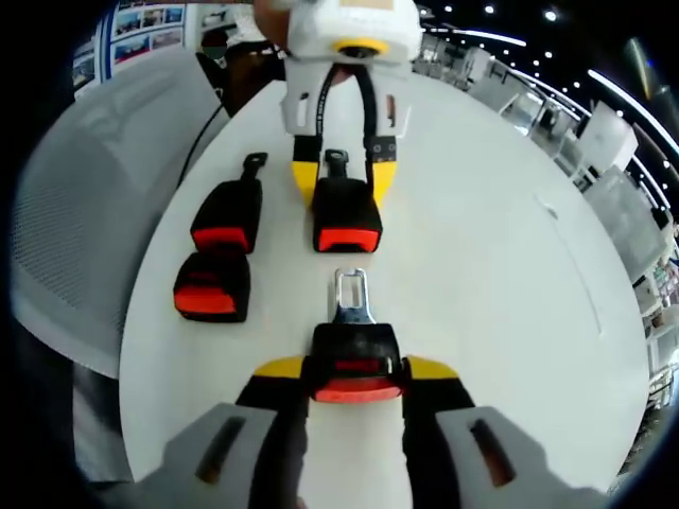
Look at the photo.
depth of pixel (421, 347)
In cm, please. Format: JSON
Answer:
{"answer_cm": 14.5}
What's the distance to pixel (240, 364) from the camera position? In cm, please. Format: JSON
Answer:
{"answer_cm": 12.2}
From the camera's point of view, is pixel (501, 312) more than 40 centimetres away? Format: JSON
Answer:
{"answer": false}
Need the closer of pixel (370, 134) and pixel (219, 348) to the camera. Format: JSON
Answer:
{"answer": "pixel (219, 348)"}
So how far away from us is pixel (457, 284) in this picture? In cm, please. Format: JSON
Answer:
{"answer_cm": 17.8}
